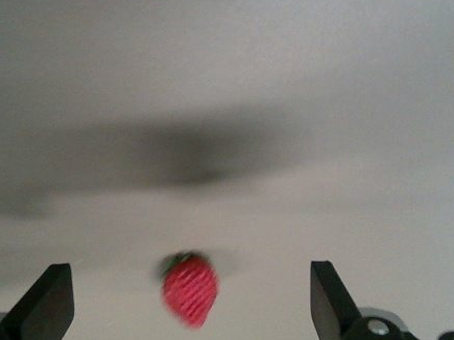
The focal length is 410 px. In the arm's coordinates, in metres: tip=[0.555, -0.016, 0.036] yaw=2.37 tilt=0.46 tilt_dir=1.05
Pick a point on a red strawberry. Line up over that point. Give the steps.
Red strawberry: pixel (191, 282)
Where the gripper would land: (184, 192)
Gap right in the image ~ 0.001 m
Gap up in the image ~ -0.051 m
Image right, in the arm's axes = (cos(yaw), sin(yaw)) = (cos(2.37), sin(2.37)) = (-0.717, 0.697)
Image up, in the arm's axes = (-sin(yaw), cos(yaw)) = (-0.697, -0.717)
Move = gap right * image right + gap up * image up = 0.001 * (-0.717, 0.697) + (-0.051) * (-0.697, -0.717) = (0.035, 0.037) m
Goal = tip + move = (0.555, -0.016) + (0.035, 0.037) = (0.590, 0.021) m
Length of the move = sqrt(0.035**2 + 0.037**2) = 0.051 m
Lined up before the move (within 0.02 m)? 0.051 >= 0.02, so no
